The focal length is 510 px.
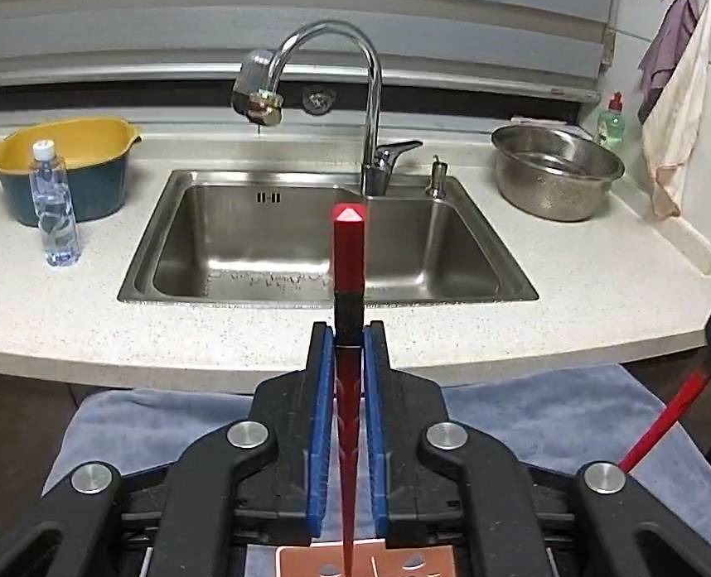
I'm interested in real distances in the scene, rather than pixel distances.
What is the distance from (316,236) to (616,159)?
0.628 meters

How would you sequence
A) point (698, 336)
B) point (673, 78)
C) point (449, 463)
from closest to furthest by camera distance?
point (449, 463)
point (698, 336)
point (673, 78)

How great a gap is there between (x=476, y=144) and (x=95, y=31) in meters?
0.846

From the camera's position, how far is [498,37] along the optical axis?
965mm

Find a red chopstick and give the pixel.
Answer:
(349, 262)

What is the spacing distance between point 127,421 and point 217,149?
0.624 meters

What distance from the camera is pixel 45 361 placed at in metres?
0.512

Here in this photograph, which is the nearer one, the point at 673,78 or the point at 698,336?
the point at 698,336

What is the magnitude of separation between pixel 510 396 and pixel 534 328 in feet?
0.332

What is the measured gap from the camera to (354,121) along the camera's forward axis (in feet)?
3.460

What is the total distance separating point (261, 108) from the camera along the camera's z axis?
2.257 ft

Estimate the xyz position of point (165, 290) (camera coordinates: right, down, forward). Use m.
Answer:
(-0.281, 0.009, 0.724)

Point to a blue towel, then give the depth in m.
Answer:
[554, 411], 0.582 m

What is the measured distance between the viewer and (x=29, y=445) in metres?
0.616

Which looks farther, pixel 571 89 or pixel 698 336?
pixel 571 89

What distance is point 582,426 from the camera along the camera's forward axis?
55.6 cm

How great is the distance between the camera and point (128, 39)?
2.810 ft

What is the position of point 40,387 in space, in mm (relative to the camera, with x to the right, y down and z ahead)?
(-391, 139, 547)

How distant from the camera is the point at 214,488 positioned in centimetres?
6.9
